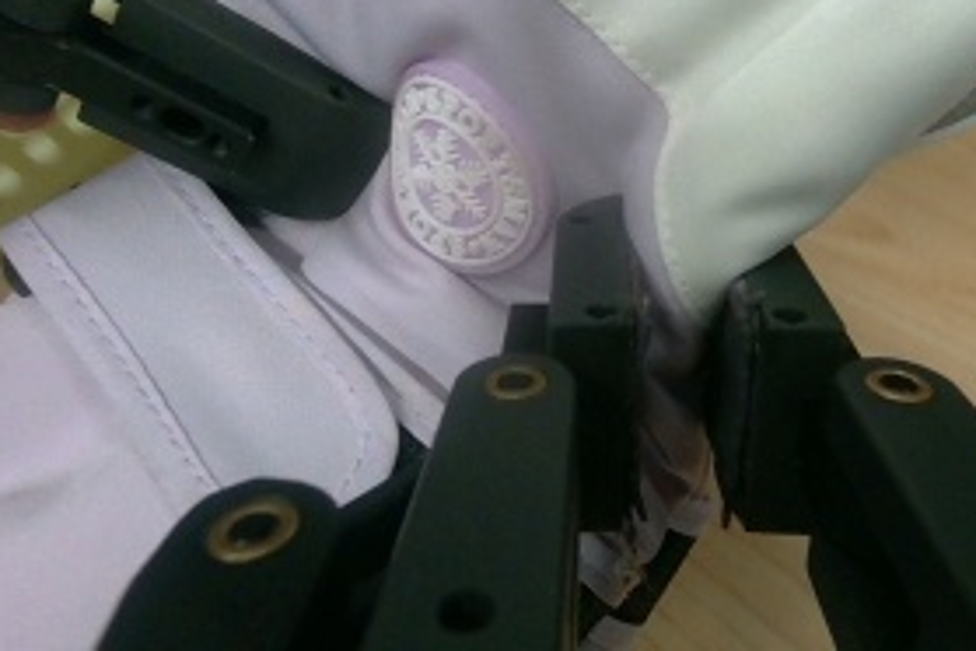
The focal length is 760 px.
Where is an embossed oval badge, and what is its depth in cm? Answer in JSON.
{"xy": [470, 197], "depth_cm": 10.3}
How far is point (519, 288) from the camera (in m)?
0.108
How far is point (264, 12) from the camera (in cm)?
9.8
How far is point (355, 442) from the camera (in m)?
0.102
